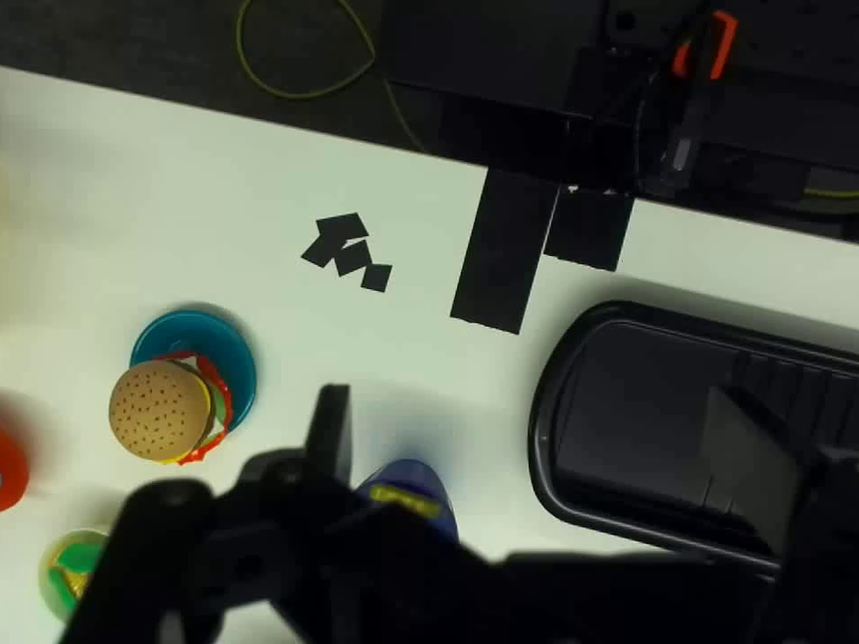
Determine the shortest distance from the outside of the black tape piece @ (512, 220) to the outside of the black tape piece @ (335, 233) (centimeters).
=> 7cm
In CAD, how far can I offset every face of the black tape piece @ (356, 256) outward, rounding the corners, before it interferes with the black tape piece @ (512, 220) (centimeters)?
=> 7cm
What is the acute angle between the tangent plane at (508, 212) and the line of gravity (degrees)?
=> 89 degrees
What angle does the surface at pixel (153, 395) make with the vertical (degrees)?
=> 73 degrees
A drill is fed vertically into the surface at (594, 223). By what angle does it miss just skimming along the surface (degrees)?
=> 89 degrees
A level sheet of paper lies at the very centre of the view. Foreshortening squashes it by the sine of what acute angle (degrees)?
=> 82 degrees
